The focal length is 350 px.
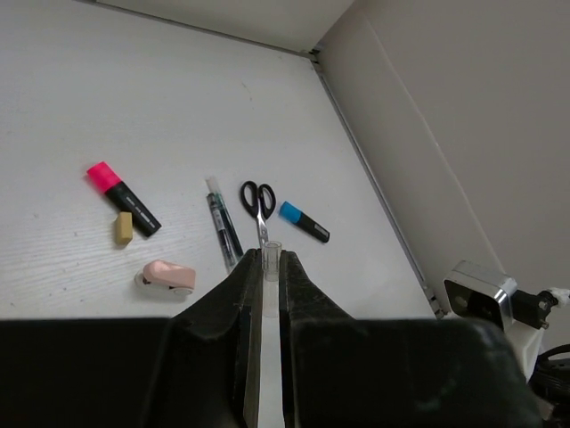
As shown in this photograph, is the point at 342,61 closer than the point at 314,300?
No

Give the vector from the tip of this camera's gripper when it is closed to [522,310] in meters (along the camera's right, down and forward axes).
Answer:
(0.160, 0.044, 0.076)

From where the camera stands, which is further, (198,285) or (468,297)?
(198,285)

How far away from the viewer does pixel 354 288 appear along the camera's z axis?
0.620 meters

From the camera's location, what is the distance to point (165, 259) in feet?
1.409

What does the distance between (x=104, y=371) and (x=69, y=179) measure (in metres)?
0.440

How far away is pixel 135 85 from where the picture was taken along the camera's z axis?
0.511 metres

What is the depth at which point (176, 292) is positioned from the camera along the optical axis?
0.413m

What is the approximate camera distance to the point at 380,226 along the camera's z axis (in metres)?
0.753

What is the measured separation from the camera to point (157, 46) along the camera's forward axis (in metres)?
0.570

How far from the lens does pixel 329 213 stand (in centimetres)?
66.2

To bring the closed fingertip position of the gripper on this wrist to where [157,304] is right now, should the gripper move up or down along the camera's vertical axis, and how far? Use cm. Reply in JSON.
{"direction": "down", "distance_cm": 8.2}

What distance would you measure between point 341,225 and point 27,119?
0.504 metres

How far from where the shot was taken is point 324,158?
729mm

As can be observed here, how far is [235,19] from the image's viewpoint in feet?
2.269

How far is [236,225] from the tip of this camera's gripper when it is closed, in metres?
0.375

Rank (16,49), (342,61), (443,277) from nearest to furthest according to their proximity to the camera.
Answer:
(16,49)
(443,277)
(342,61)

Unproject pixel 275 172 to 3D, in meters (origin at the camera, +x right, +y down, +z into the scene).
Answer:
(-0.021, -0.082, 0.618)

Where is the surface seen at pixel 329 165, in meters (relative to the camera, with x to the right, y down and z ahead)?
(0.089, -0.112, 0.730)

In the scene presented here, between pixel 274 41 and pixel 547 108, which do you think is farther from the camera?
pixel 274 41

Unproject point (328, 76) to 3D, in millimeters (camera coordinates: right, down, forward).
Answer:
(109, -381, 928)

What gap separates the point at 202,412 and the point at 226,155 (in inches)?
21.11

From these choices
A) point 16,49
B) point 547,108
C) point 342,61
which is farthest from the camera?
point 342,61

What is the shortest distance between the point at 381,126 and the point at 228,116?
41.2cm

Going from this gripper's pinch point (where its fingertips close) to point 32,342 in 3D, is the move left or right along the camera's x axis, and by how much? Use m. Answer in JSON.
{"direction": "left", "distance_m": 0.018}

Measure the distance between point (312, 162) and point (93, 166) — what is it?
399mm

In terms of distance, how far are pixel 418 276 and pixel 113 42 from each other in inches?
28.97
